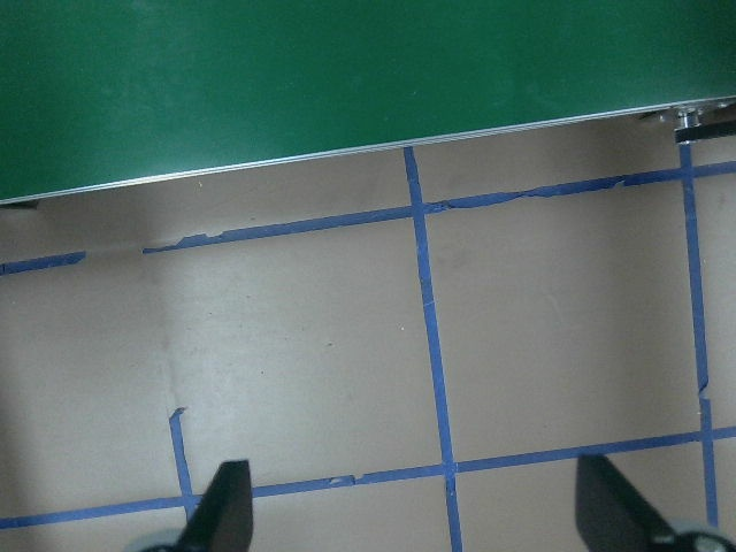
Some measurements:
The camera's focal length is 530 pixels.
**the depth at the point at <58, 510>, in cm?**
50.8

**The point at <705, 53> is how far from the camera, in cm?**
39.0

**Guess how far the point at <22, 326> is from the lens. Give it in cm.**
49.2

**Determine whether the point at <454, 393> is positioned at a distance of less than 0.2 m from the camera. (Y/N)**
N

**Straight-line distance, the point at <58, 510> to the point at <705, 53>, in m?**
0.682

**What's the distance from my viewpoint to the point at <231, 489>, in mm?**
128

